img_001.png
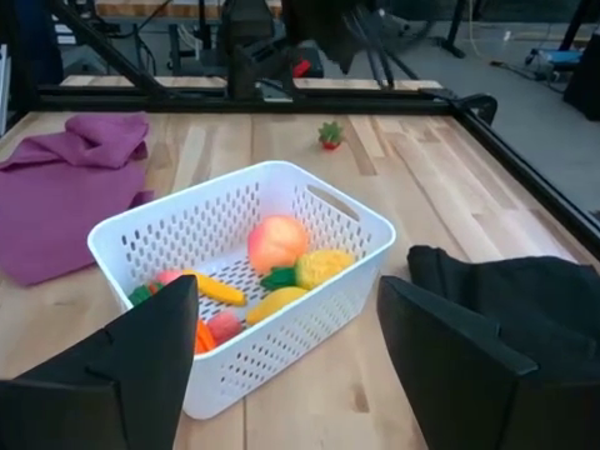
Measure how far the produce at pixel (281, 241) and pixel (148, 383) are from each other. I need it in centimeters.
approximately 29 centimeters
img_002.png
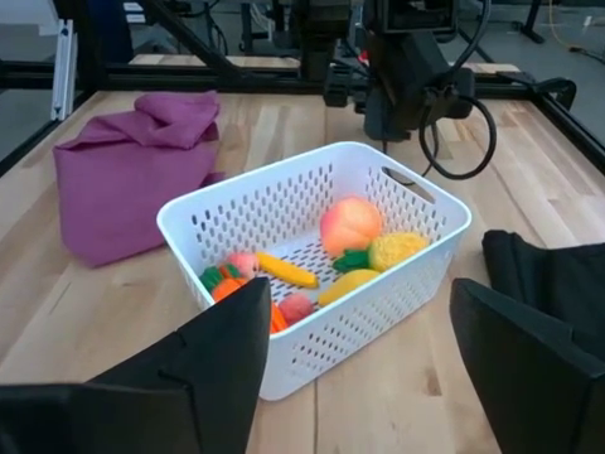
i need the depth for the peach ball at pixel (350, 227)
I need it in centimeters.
approximately 35 centimeters
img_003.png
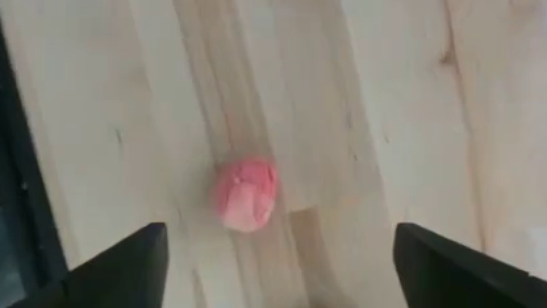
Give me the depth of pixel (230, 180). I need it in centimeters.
approximately 17 centimeters
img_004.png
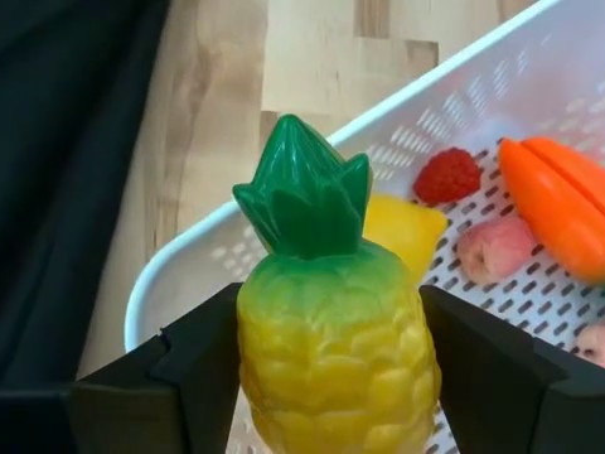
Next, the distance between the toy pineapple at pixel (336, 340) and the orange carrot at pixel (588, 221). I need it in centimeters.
approximately 15 centimeters
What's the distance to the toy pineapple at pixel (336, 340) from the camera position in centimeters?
approximately 8 centimeters
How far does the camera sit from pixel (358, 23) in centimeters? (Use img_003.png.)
approximately 19 centimeters
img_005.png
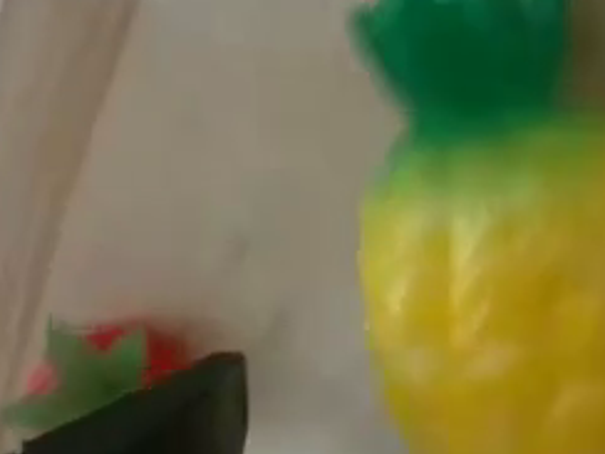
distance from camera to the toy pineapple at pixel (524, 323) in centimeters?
approximately 10 centimeters
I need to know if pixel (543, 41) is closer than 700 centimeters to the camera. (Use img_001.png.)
yes
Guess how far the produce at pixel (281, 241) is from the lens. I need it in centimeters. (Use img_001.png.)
approximately 36 centimeters
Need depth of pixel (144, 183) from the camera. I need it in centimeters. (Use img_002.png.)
approximately 44 centimeters
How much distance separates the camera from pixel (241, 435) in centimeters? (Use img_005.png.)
approximately 11 centimeters
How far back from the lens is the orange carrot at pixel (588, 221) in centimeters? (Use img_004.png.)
approximately 17 centimeters
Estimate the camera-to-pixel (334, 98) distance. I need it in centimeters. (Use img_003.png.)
approximately 19 centimeters
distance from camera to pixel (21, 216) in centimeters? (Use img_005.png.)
approximately 19 centimeters
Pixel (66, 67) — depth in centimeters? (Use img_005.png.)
approximately 16 centimeters
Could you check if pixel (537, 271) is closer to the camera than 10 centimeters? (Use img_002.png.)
no
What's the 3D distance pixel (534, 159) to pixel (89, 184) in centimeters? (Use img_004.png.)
approximately 21 centimeters
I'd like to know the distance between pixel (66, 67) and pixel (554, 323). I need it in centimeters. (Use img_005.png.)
approximately 11 centimeters
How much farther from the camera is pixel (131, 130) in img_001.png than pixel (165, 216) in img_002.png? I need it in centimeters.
20 centimeters
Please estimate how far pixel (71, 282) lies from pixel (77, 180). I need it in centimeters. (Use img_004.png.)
approximately 5 centimeters
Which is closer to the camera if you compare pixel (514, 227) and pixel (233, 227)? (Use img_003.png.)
pixel (233, 227)
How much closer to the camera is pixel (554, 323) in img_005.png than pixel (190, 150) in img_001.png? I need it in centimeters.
46 centimeters
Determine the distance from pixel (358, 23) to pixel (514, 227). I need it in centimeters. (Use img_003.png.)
approximately 12 centimeters
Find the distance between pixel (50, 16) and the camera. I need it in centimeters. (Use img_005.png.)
approximately 16 centimeters
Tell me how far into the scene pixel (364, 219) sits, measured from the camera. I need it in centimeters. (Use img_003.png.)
approximately 19 centimeters
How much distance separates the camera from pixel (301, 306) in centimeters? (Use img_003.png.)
approximately 19 centimeters
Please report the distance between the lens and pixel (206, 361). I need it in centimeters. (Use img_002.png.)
approximately 7 centimeters
